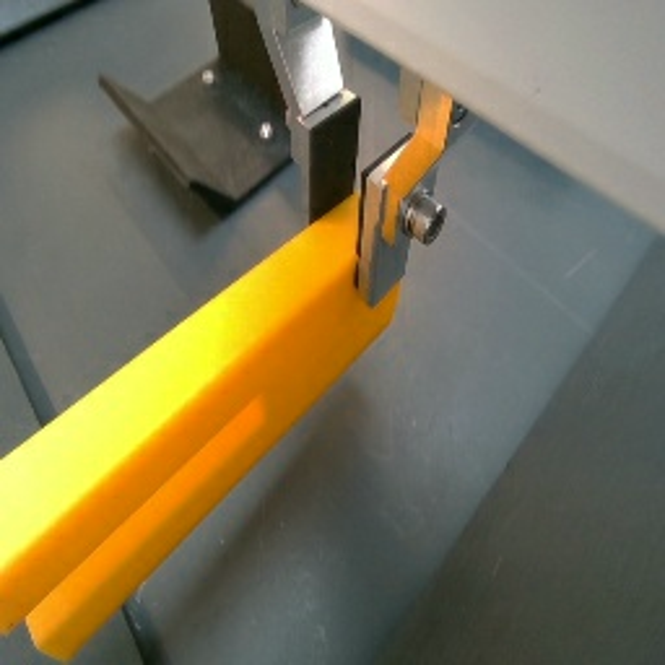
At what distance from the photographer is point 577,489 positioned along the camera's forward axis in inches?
6.31

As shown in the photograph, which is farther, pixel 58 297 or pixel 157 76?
pixel 157 76

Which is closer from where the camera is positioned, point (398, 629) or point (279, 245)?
point (398, 629)

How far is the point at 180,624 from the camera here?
17.7 cm

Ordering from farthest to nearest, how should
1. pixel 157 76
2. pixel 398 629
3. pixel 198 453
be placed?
pixel 157 76 > pixel 398 629 > pixel 198 453

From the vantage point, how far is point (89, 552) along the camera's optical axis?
11.3 cm

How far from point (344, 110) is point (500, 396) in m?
0.14

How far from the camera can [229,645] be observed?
6.82 inches

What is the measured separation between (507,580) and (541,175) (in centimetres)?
22.0

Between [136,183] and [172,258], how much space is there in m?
0.07

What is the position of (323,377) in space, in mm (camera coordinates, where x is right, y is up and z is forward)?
(-1, -14, 176)

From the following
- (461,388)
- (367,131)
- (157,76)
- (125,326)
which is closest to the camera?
(461,388)

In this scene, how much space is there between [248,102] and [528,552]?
0.29 metres

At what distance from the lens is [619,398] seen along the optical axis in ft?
0.59

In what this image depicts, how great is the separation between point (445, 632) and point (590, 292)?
0.18 meters

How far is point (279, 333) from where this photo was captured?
13.6 cm

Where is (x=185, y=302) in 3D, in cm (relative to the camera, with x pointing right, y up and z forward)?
(-8.5, 1.5, 25.0)

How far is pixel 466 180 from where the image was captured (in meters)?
0.28

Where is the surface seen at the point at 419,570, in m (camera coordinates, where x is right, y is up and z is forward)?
(0.043, -0.080, 0.183)

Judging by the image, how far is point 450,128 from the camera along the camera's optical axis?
0.390 feet

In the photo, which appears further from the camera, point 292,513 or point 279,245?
point 279,245

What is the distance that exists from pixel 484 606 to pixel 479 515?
0.04 metres

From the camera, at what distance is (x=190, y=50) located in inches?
14.52
